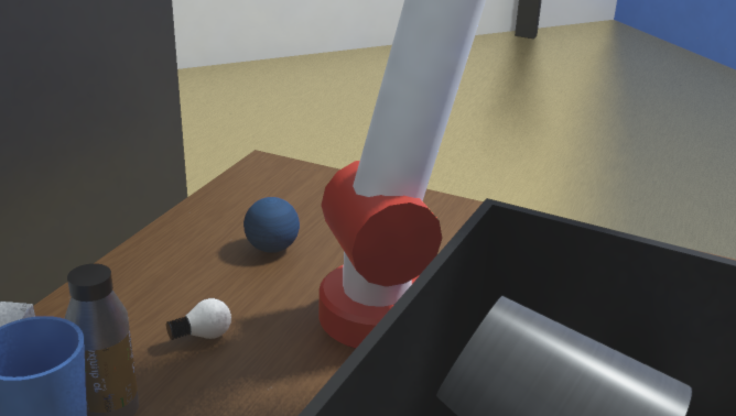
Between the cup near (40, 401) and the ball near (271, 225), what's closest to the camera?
cup
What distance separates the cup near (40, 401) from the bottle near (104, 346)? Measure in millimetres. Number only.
77
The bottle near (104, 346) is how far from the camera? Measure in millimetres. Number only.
610
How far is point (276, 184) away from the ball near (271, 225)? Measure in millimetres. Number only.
178
